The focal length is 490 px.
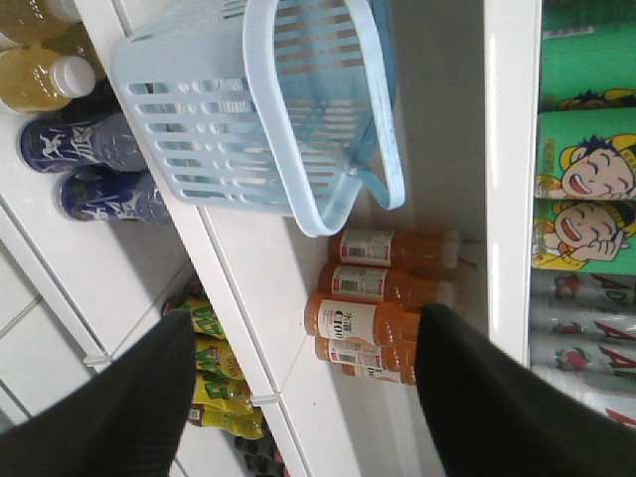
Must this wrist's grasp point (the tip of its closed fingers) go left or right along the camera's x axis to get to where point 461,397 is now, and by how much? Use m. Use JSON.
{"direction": "right", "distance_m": 0.029}

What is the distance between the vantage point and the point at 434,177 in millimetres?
787

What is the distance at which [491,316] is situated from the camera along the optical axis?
416 mm

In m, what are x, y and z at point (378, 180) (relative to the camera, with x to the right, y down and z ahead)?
(0.060, -0.033, 0.409)

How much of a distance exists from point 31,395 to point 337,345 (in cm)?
52.0

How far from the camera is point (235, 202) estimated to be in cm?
41.1

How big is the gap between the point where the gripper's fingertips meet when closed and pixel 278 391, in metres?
0.633

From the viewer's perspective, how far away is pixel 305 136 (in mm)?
538

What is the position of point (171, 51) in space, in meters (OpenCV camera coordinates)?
(-0.092, -0.116, 0.337)

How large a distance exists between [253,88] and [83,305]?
1.968ft

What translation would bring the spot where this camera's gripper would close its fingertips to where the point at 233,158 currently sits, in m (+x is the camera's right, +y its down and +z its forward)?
(-0.055, -0.076, 0.249)

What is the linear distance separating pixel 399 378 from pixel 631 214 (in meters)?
0.442

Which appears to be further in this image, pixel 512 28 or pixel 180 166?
pixel 180 166

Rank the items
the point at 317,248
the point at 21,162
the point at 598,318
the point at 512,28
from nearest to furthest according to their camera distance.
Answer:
the point at 512,28 < the point at 598,318 < the point at 21,162 < the point at 317,248

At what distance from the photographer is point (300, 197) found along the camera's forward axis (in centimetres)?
34.0

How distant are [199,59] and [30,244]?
0.488 meters

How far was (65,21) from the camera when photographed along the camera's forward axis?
0.502m

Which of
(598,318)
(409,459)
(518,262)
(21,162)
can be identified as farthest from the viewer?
(409,459)

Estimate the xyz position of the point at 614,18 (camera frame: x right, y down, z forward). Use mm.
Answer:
(229, -150, 365)

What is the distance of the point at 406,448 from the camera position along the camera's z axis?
1.092 meters

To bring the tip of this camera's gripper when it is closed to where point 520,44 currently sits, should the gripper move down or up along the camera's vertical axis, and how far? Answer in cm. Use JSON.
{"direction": "up", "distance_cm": 13.1}

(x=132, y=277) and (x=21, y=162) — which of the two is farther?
(x=132, y=277)

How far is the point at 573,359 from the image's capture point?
0.527 metres

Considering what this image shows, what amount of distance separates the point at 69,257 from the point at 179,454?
49.5cm

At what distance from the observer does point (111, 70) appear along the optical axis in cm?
37.4

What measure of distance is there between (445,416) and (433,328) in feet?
0.058

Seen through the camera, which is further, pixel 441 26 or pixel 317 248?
pixel 317 248
